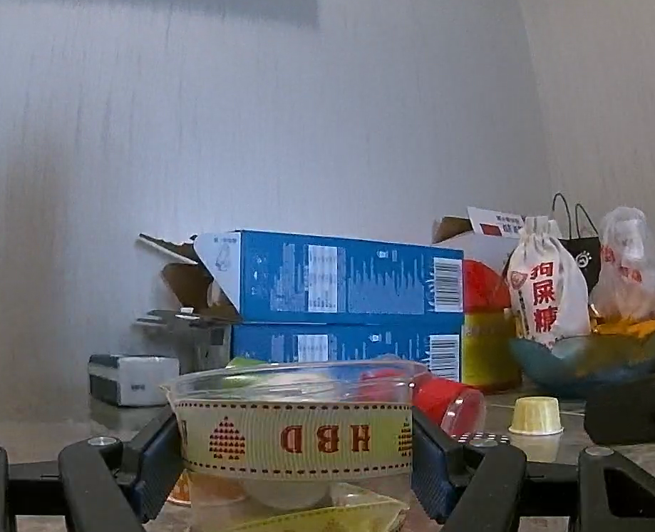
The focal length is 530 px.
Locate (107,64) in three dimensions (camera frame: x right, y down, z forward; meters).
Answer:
(-0.356, -0.339, 0.783)

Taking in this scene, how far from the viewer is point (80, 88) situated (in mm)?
758

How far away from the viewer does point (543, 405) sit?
16.12 inches

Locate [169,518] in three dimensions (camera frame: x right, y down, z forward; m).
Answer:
(-0.072, 0.117, 0.219)

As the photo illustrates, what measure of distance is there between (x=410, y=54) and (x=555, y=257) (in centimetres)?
61.8

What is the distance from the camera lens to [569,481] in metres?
0.092

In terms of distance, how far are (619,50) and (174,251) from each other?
102.9 centimetres

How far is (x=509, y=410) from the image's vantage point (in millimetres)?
543

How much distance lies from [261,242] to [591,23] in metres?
1.022

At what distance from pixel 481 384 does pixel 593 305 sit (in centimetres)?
19.8

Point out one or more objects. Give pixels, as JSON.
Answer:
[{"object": "clear plastic cup", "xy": [295, 431]}]

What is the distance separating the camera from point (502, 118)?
1.155m

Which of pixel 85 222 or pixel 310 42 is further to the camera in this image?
pixel 310 42

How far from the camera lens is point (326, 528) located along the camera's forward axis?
11.2 centimetres

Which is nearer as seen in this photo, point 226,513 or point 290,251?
point 226,513

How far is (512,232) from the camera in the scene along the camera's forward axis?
3.124 ft

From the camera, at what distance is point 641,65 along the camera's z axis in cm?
94.8

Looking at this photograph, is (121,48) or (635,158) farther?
(635,158)
